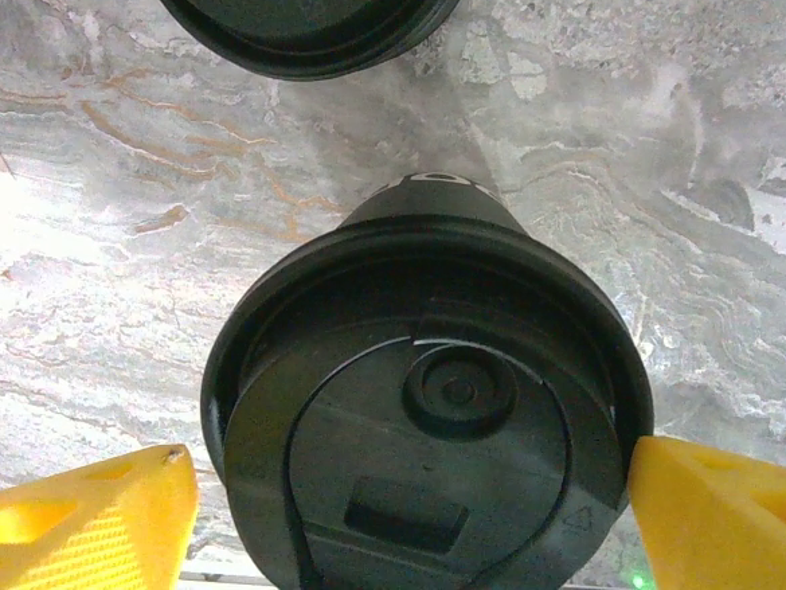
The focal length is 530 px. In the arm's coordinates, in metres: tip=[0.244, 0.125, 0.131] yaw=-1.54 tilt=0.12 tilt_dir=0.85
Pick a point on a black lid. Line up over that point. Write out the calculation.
Black lid: at (426, 415)
Going straight down, the gripper lands at: (413, 466)
Gap right in the image ≈ 0.002 m
Gap up in the image ≈ 0.010 m
Image right, in the arm's axes = (cos(yaw), sin(yaw)) = (cos(-1.54), sin(-1.54)) = (0.031, -1.000)
Image up, in the arm's axes = (-sin(yaw), cos(yaw)) = (1.000, 0.031)
Move = gap right × image right + gap up × image up = 0.002 × (0.031, -1.000) + 0.010 × (1.000, 0.031) = (0.010, -0.002) m
Goal = tip + move = (0.244, 0.125) + (0.010, -0.002) = (0.254, 0.123) m
Distance to move = √(0.010² + (-0.002)²) = 0.010 m
Lined up to begin with (within 0.02 m)? 0.010 < 0.02, so yes
